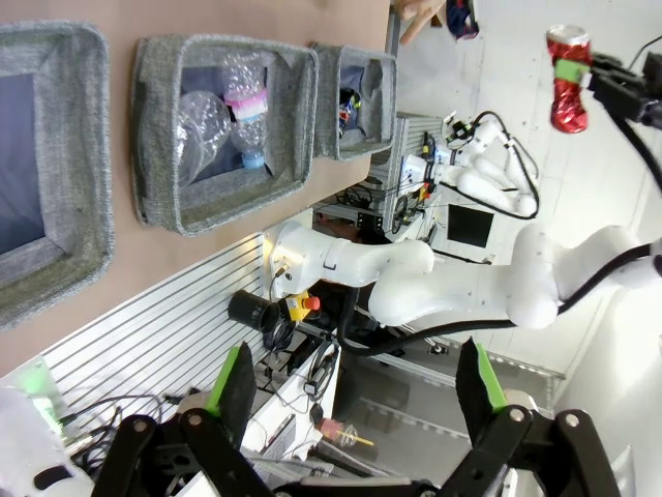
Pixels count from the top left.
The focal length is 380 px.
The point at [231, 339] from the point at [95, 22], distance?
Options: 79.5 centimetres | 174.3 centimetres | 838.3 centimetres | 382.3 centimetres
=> 79.5 centimetres
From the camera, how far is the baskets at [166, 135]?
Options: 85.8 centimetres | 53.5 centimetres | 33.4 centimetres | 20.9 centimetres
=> 33.4 centimetres
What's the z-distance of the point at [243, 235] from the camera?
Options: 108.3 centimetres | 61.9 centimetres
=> 61.9 centimetres
